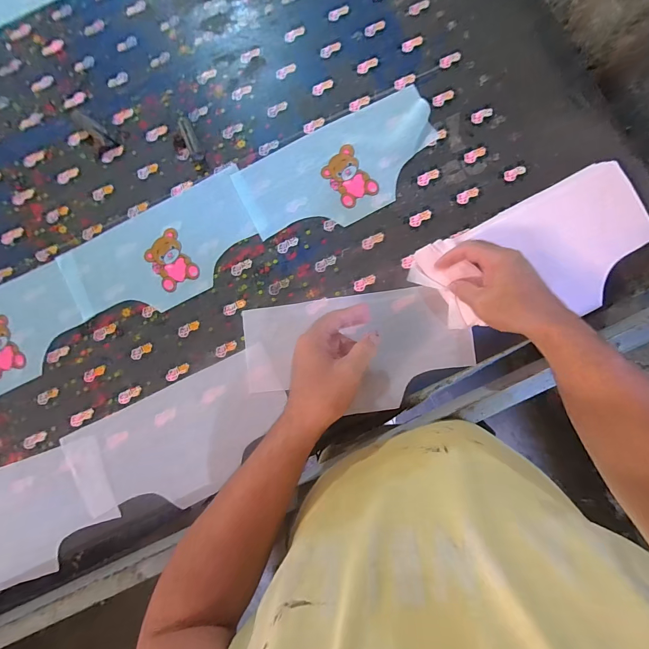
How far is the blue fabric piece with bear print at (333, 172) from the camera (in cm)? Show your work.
Opposite edges: (250, 218), (433, 128)
Actual span ≈ 30.4 cm
Span in pixels = sqrt((433 - 250)^2 + (218 - 128)^2) = 204 px
Focal length ≈ 330 px
Depth = focal length * actual span / span in pixels = 330 * 30.4 / 204 = 49.2 cm
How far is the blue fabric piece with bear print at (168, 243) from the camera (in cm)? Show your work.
Opposite edges: (75, 303), (248, 213)
Actual span ≈ 29.0 cm
Span in pixels = sqrt((248 - 75)^2 + (303 - 213)^2) = 195 px
Depth = focal length * actual span / span in pixels = 330 * 29.0 / 195 = 49.1 cm
